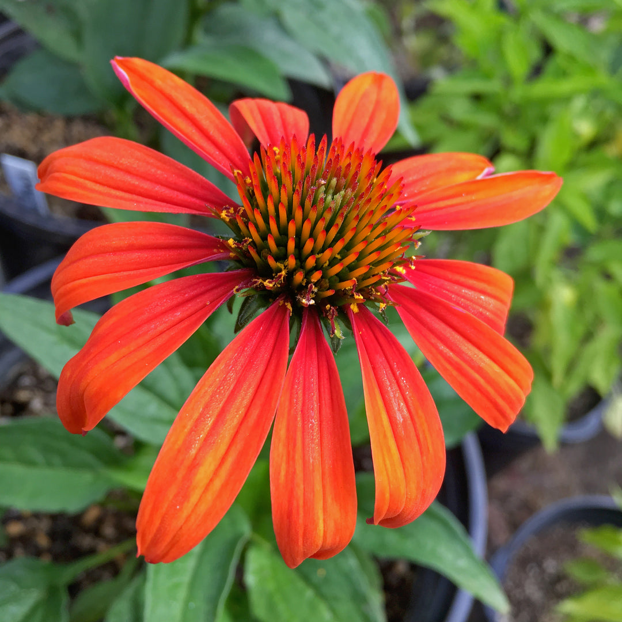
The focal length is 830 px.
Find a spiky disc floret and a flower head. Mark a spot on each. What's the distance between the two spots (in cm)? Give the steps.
Spiky disc floret: at (319, 224), depth ≈ 13.7 cm
Flower head: at (300, 285), depth ≈ 13.9 cm
Difference across the image ≈ 1.1 cm
Depth difference = 13.9 - 13.7 = 0.2 cm
Distance = √(difference across the image² + depth difference²) = √(1.1² + 0.2²) = 1.1 cm
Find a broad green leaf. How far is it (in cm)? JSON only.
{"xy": [428, 545], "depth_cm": 17.4}
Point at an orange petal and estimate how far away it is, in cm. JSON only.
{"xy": [215, 440], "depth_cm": 12.0}
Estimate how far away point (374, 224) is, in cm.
14.4
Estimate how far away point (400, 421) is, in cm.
12.9
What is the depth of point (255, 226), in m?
0.140
